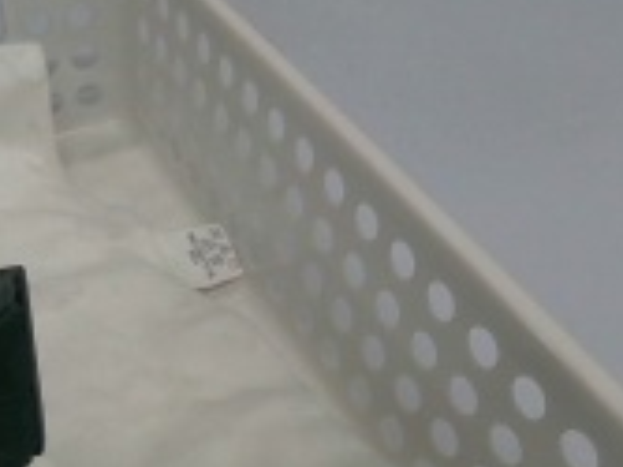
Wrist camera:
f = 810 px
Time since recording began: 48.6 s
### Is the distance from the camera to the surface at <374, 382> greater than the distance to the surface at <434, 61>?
no

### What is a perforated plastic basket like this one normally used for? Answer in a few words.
Storing and organizing small items

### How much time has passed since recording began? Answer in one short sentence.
48.6 seconds have passed since recording began.

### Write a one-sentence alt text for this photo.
A close view into a pale plastic basket lined with white material, with a small white piece bearing dark markings lying near its side.

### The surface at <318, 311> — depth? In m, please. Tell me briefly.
That's 0.217 m.

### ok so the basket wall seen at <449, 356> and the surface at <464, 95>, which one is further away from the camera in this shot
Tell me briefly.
The surface at <464, 95> is more distant.

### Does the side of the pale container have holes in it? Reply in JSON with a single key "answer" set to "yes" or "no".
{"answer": "yes"}

